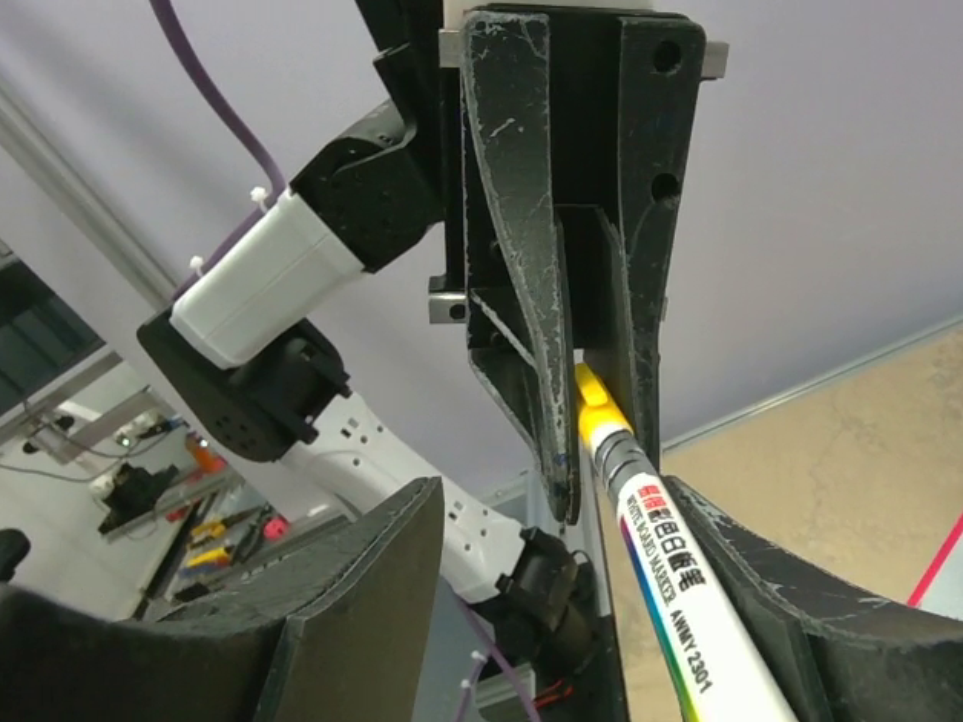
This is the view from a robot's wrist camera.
**Still short of the yellow cap near <600, 413> after the jaws advance 0.8 centimetres straight ahead?**
Yes.

**Is the yellow cap near <600, 413> further left than the gripper is?**
No.

**Which way should the end effector shift to line up with the marker near <727, 689>, left or right?**
Right, judging by the image.

